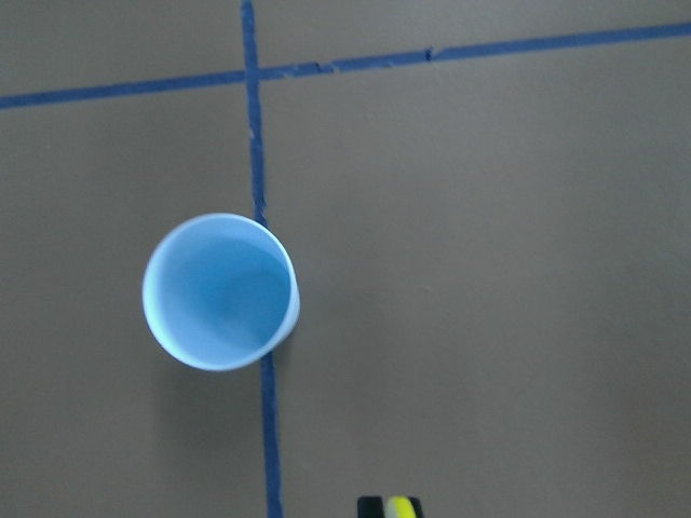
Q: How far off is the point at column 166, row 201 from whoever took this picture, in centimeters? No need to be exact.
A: 35
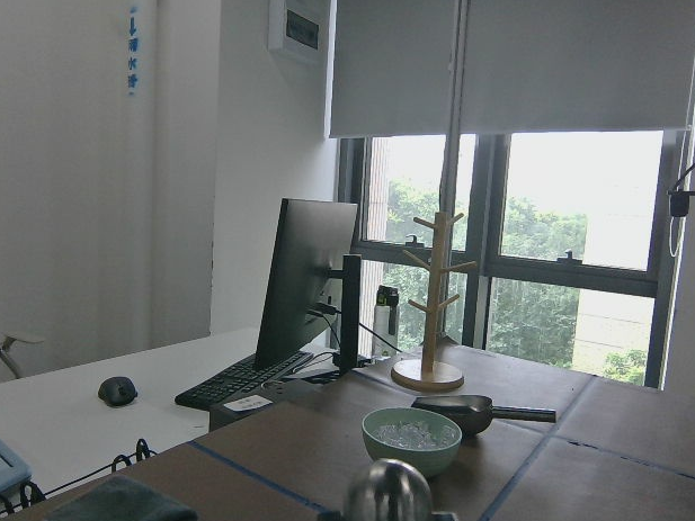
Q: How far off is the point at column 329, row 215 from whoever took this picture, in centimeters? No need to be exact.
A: 118
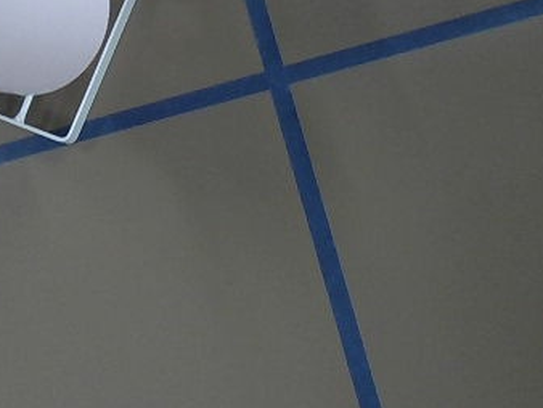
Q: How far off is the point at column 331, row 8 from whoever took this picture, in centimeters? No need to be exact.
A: 38
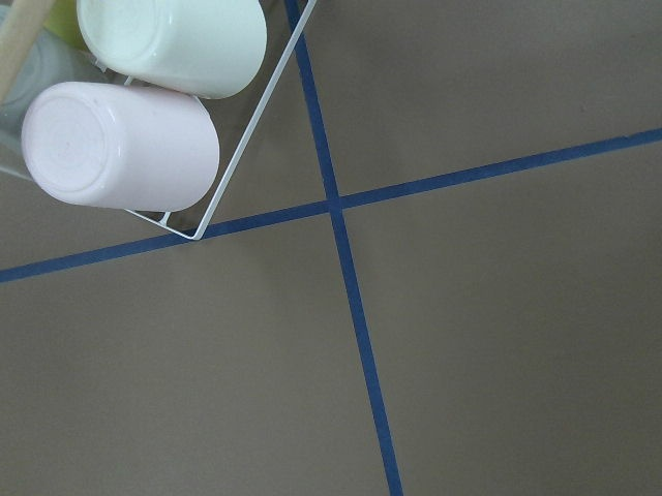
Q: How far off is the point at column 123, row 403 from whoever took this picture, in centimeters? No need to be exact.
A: 38
